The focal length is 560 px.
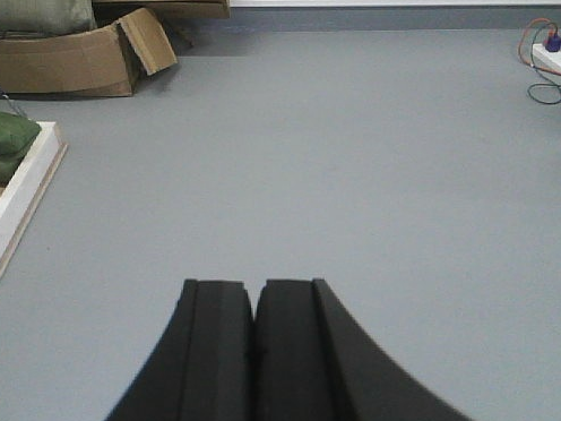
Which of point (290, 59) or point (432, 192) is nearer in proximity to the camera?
point (432, 192)

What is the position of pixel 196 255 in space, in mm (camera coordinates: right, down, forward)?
(-207, 110, 1380)

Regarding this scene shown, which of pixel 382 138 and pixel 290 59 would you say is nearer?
pixel 382 138

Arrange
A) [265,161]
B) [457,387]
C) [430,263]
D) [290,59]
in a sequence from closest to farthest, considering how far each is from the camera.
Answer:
[457,387] → [430,263] → [265,161] → [290,59]

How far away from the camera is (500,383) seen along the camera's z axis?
3.728 ft

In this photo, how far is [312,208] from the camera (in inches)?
59.72

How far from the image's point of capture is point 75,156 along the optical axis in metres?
1.689

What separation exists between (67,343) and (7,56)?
1103mm

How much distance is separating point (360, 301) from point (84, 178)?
868 millimetres

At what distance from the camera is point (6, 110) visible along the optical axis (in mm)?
1881

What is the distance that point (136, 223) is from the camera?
4.806ft

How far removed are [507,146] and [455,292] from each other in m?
0.650

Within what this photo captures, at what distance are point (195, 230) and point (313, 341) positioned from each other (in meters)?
1.347

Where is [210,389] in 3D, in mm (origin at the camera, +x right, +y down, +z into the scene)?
(-13, 32, 103)

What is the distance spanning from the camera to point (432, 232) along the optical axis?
1.450m

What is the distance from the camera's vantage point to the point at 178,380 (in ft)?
0.342

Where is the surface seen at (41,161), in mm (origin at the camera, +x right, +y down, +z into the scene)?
(-677, -139, 1559)

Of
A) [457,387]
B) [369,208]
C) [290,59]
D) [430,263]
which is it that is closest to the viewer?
[457,387]

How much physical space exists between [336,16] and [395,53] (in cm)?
32.7

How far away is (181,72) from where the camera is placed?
2.103 metres

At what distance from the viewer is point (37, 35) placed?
1.755 meters

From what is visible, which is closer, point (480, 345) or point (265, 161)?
point (480, 345)

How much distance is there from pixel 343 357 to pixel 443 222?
1431 mm
